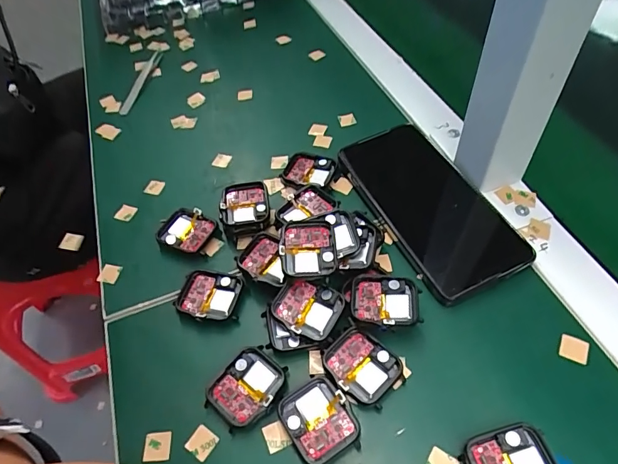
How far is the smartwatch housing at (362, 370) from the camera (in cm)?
26.6
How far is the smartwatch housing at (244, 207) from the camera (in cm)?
34.0
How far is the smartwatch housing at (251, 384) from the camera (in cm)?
26.4
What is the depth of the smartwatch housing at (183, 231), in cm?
34.1
